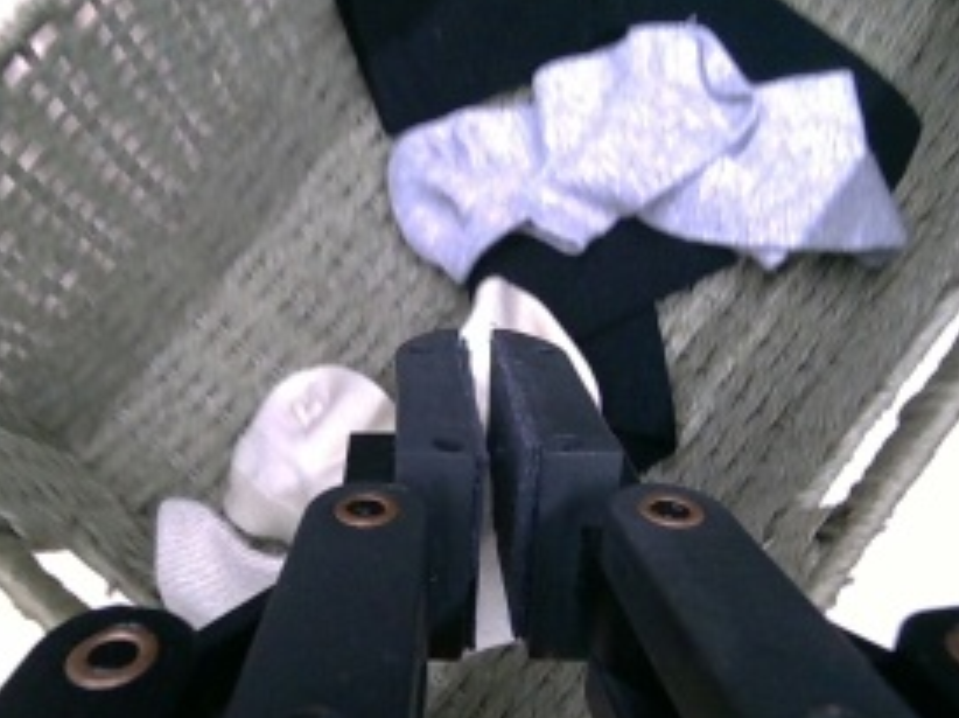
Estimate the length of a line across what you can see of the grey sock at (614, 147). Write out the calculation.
True span ~ 17.8 cm
Endpoints: (391, 160), (866, 134)
Span in the image = sqrt((866 - 391)**2 + (160 - 134)**2) = 476 px
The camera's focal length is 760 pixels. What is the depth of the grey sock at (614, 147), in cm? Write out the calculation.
Distance from the camera = focal length * true span / span in the image = 760 * 17.8 / 476 = 28.4 cm
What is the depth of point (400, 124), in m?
0.309
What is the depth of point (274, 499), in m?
0.272
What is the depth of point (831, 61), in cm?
29.7
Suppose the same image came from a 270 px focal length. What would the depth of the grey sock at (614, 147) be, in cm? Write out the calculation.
Distance from the camera = focal length * true span / span in the image = 270 * 17.8 / 476 = 10.1 cm
